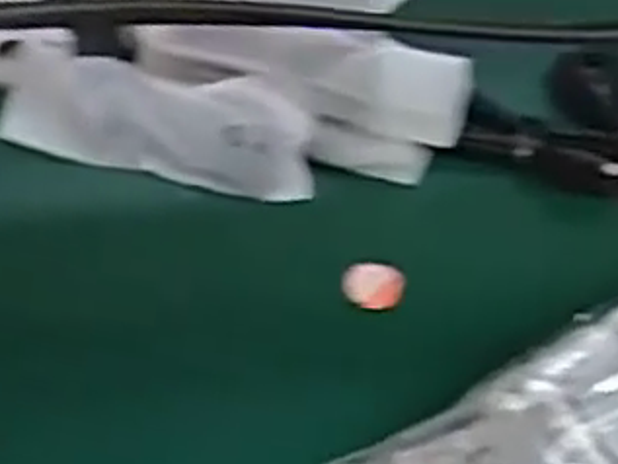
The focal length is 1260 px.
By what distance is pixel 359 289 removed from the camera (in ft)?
1.96

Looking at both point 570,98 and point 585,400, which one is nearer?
point 585,400

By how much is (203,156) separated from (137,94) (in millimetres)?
44

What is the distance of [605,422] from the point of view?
1.638 ft

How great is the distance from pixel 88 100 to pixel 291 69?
10.1 cm

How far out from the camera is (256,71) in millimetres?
605

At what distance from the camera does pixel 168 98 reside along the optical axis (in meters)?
0.61

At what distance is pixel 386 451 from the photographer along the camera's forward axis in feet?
1.75

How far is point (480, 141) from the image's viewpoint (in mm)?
622

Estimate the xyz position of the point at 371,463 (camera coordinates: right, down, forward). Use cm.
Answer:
(2.6, 9.7, 53.0)

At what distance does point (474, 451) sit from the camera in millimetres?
504

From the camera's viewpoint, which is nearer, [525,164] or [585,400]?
[585,400]

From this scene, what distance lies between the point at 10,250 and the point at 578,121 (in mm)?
290

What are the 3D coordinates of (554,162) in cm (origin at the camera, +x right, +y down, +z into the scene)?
(11.9, -3.4, 62.8)

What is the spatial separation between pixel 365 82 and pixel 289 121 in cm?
4.1

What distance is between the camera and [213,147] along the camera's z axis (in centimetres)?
61.0

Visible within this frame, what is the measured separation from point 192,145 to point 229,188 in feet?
0.09

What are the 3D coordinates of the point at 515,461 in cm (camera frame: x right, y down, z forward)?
(7.9, 8.8, 49.1)

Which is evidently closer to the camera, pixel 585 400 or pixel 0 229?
pixel 585 400

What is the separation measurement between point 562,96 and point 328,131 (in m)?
0.13

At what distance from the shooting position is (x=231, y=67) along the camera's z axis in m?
0.61
